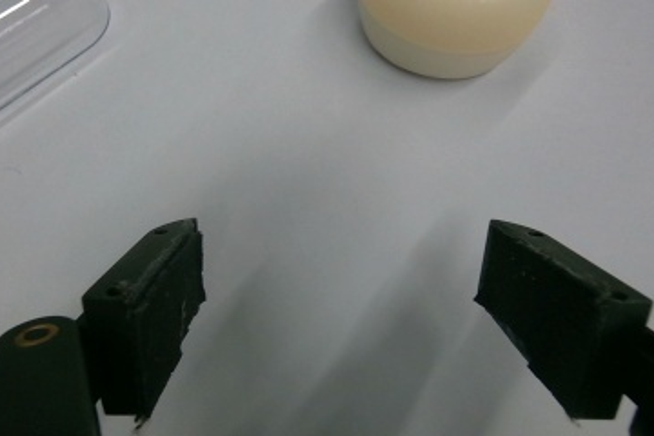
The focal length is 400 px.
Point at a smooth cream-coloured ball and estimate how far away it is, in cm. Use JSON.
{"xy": [447, 39], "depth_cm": 12.7}
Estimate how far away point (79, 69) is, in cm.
15.3
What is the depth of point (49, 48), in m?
0.16
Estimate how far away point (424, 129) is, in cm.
14.3
